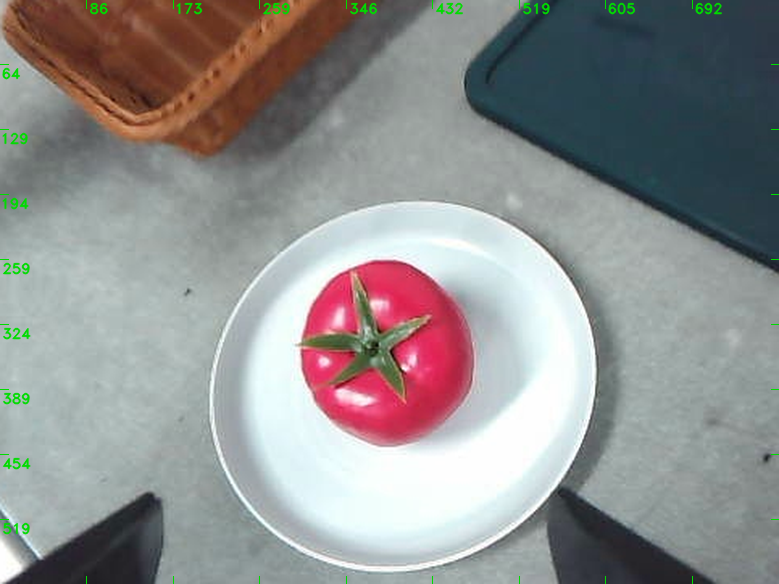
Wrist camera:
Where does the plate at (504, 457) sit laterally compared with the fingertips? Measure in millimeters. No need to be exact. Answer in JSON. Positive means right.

{"right_mm": 66}

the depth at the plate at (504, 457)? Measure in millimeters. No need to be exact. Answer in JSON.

{"estimate_mm": 326}

